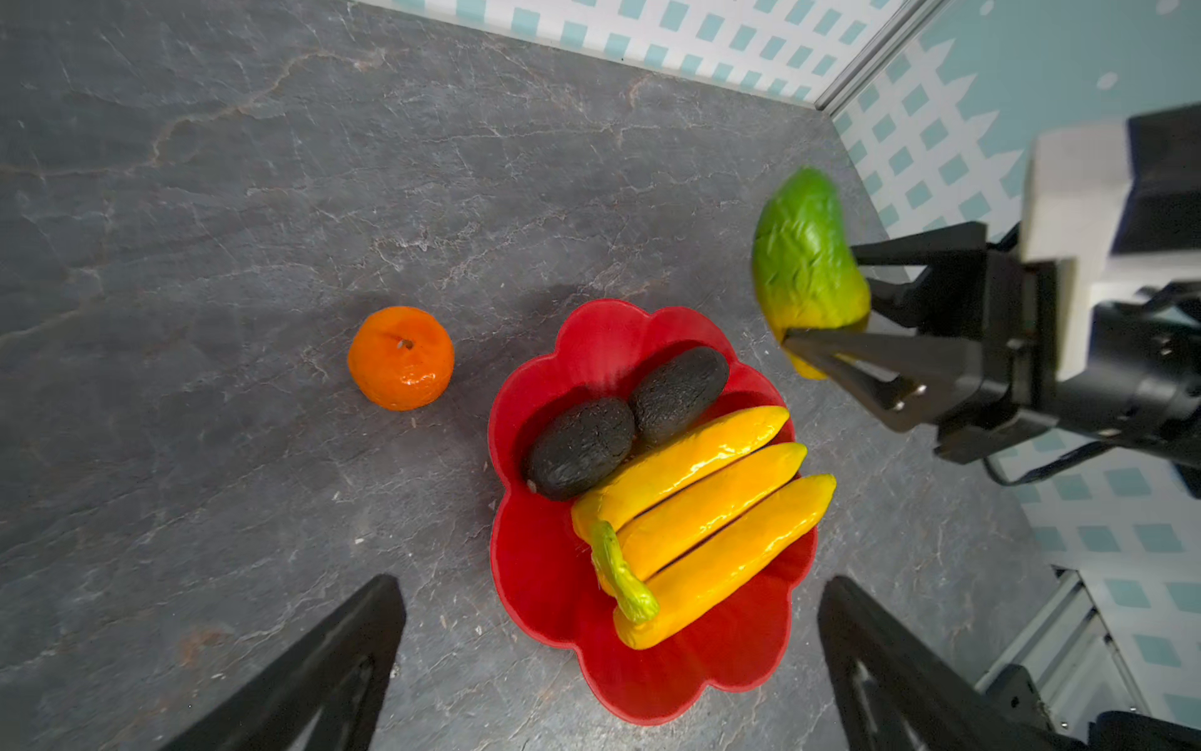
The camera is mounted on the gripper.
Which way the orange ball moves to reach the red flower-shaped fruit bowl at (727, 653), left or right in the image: right.
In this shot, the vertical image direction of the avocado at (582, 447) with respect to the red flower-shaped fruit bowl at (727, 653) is up.
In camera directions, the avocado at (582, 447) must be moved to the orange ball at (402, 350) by 10.7 cm left, 5.7 cm up and 1.7 cm back.
